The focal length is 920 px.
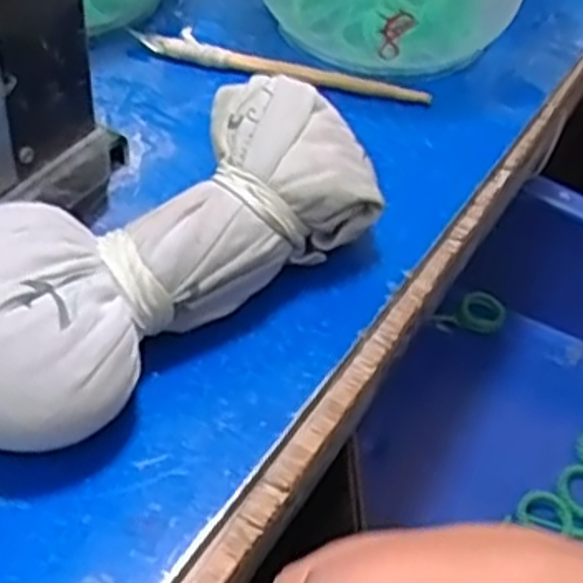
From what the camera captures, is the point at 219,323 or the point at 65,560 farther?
the point at 219,323

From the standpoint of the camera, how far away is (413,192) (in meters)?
0.314

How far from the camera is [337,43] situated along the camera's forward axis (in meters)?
0.348

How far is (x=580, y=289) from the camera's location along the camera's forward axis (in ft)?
1.433

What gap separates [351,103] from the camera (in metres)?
0.344

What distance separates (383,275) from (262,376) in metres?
0.055

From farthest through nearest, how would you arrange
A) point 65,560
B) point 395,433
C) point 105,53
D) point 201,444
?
point 395,433 > point 105,53 > point 201,444 > point 65,560

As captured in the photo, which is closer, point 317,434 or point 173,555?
point 173,555

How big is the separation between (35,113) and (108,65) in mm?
82

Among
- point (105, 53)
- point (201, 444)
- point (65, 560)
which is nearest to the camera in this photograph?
point (65, 560)

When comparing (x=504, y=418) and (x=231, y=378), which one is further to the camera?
(x=504, y=418)

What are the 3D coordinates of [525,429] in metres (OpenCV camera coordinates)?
(0.108, 0.063, 0.431)

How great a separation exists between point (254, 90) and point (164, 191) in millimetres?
52

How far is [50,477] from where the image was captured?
237 millimetres

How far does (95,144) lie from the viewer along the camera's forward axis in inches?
11.76

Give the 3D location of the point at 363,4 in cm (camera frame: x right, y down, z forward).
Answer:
(2.7, -10.9, 34.3)

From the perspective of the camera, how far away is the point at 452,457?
0.416 m

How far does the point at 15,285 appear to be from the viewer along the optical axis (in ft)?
0.726

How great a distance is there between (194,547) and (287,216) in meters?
0.091

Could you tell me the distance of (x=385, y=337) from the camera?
28.0 cm

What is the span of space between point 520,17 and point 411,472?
0.201 m

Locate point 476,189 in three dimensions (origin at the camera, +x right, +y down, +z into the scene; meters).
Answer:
(0.065, -0.036, 0.322)

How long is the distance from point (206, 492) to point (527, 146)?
7.35 inches
